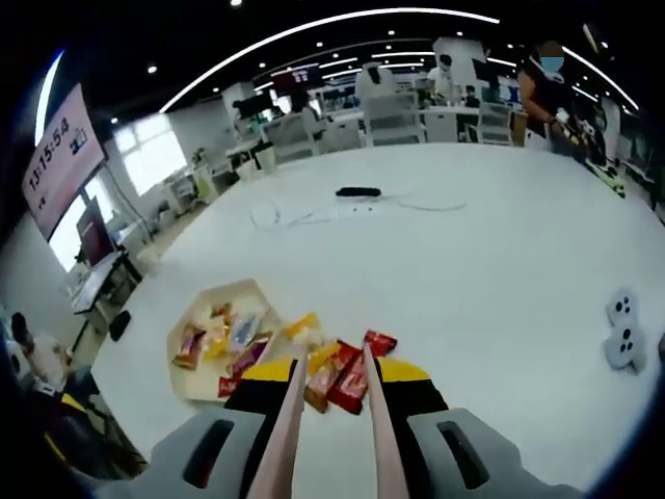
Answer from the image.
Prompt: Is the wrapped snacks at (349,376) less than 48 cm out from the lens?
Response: yes

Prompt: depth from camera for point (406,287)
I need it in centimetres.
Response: around 28.8 cm

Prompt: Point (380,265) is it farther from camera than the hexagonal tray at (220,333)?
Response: yes

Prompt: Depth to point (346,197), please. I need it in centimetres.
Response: around 54.1 cm

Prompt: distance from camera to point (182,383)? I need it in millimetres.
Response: around 221 mm

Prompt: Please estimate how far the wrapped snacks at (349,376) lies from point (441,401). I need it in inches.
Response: around 6.2 in

